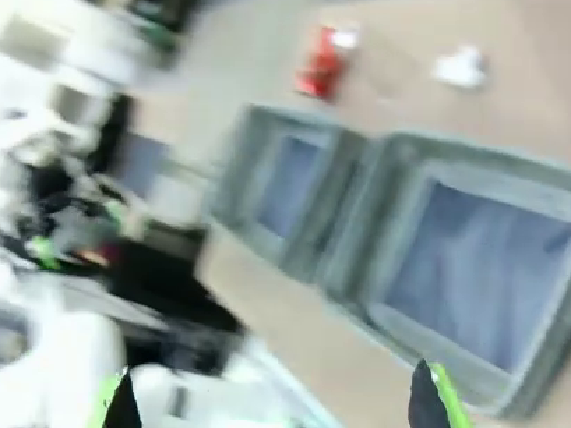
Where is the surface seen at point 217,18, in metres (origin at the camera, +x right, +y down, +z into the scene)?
(-0.591, -1.781, 4.371)

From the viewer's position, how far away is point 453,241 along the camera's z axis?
54.0 centimetres

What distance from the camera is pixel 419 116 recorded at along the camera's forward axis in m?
0.66

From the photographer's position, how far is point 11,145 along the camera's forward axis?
1.947 ft

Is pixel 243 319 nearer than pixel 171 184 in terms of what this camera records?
Yes

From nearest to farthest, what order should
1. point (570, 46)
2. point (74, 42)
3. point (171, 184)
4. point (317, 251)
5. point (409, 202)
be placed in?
1. point (570, 46)
2. point (409, 202)
3. point (317, 251)
4. point (171, 184)
5. point (74, 42)

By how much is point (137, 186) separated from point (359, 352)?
5.398 feet

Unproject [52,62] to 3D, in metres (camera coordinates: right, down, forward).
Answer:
(-2.536, -1.727, 5.058)

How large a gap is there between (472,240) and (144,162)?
69.98 inches

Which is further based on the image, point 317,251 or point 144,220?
point 144,220

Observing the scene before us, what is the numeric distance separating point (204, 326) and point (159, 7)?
382.8 cm

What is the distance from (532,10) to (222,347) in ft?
7.12

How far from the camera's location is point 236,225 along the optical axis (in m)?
0.92

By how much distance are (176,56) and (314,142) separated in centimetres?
456.3

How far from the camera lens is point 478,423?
43.6 cm

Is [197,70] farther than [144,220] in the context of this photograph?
Yes

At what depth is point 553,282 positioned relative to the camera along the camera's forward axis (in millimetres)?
425

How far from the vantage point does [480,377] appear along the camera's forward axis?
452 mm

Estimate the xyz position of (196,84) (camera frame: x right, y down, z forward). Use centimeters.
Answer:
(-74.2, -110.9, 418.8)

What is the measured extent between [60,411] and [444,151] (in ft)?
2.22

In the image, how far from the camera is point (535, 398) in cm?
36.5

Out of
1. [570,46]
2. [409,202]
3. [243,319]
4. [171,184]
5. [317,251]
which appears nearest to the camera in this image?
[570,46]

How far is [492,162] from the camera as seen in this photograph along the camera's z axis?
496 millimetres
